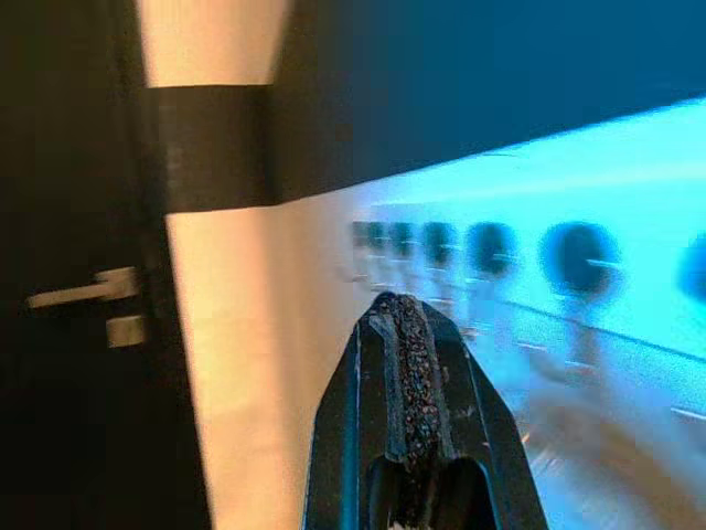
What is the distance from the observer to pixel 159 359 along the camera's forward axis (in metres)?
0.861

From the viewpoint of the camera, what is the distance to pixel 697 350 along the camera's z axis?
9.6cm

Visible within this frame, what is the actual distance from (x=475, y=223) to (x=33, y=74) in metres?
0.933

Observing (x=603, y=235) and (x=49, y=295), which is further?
(x=49, y=295)

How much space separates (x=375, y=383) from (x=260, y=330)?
0.805 m

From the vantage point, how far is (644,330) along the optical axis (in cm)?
10.6

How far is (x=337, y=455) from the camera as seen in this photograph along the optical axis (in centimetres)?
6.9

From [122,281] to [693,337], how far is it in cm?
90.2

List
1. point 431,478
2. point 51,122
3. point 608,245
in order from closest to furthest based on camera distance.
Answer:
1. point 431,478
2. point 608,245
3. point 51,122

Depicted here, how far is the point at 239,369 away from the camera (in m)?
0.855

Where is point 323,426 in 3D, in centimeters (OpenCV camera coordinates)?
(-0.5, 2.8, 7.3)

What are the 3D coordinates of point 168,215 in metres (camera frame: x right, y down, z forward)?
(-0.345, -0.077, 0.837)

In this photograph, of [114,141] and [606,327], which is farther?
[114,141]

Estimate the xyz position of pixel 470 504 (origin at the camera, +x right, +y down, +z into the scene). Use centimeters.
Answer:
(1.8, 3.8, 6.9)

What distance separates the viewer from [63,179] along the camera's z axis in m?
0.809

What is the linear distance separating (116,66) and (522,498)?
0.953 metres

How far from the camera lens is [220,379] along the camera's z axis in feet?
2.797

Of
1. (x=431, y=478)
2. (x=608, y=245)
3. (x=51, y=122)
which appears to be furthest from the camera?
(x=51, y=122)

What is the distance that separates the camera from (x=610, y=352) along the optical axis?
0.115 m

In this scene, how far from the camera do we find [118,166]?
0.822 meters

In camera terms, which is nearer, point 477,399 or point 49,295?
point 477,399

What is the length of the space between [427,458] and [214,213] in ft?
2.720
